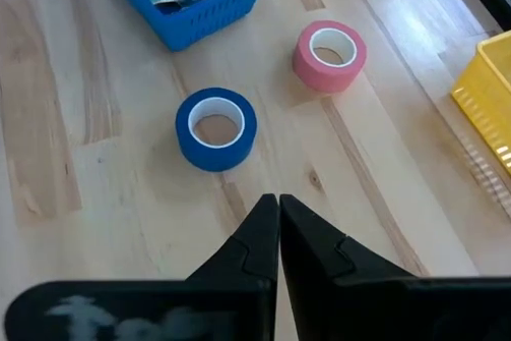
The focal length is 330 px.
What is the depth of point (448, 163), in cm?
28.7
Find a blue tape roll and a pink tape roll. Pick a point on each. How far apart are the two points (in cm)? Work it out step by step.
Blue tape roll: pixel (212, 101), depth ≈ 25.4 cm
Pink tape roll: pixel (326, 76), depth ≈ 28.0 cm
Difference in the image plane ≈ 9.6 cm
Depth difference = 28.0 − 25.4 = 2.6 cm
Distance = √(difference in the image plane² + depth difference²) = √(9.6² + 2.6²) = 9.9 cm
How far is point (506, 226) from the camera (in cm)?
27.1
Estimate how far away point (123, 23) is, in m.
0.298
